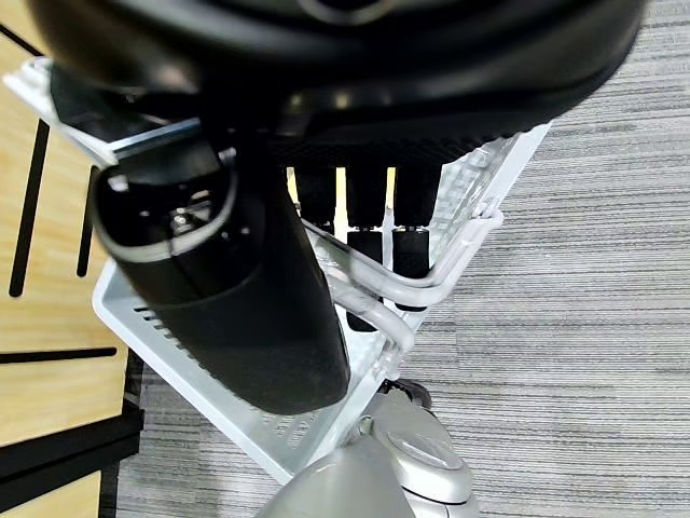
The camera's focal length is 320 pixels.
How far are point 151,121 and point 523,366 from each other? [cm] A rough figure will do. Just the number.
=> 64
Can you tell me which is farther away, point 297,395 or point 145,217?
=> point 297,395
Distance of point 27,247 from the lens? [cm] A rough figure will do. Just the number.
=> 46
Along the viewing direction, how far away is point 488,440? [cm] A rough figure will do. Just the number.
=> 55
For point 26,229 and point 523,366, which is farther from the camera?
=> point 523,366
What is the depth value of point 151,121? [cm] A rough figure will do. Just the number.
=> 6
